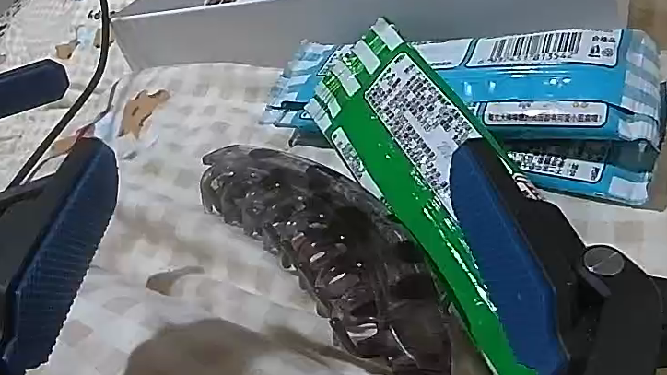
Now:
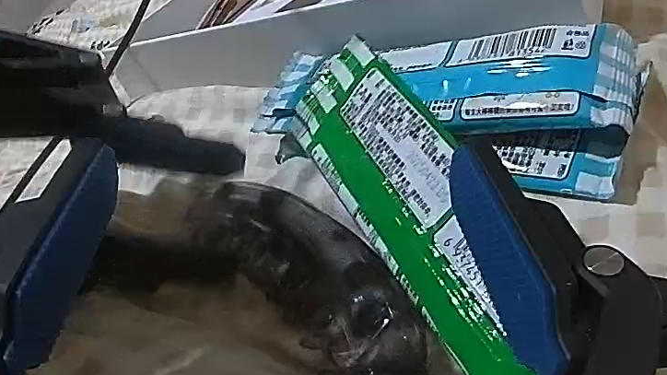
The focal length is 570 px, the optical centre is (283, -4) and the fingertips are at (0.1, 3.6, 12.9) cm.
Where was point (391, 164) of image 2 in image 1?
[419, 154]
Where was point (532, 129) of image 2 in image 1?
[560, 138]
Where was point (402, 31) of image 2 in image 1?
[420, 24]
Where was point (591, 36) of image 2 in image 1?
[618, 43]
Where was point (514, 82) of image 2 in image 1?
[539, 89]
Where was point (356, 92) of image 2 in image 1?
[382, 76]
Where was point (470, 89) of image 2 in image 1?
[493, 93]
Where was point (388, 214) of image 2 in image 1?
[416, 206]
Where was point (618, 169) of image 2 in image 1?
[651, 177]
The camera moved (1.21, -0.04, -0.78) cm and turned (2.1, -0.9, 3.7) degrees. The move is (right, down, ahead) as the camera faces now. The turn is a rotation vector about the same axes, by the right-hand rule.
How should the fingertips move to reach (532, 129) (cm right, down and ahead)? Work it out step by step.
Match in image 1: (560, 138)
Lens distortion: too large to triangulate
Estimated depth: about 14.1 cm
Right of the camera: about 6.8 cm
Down from the camera: about 3.6 cm
From the fingertips = (right, down, depth) - fingertips = (6.8, 3.6, 14.1) - (0.1, 3.6, 12.9) = (6.7, 0.0, 1.2) cm
If I closed now, would that point be between the fingertips? no
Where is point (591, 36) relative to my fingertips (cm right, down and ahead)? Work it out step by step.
Match in image 1: (618, 43)
Lens distortion: too large to triangulate
Estimated depth: about 14.2 cm
Right of the camera: about 8.6 cm
Down from the camera: about 1.1 cm
From the fingertips = (right, down, depth) - fingertips = (8.6, 1.1, 14.2) - (0.1, 3.6, 12.9) = (8.5, -2.5, 1.3) cm
If I closed now, would that point be between the fingertips? no
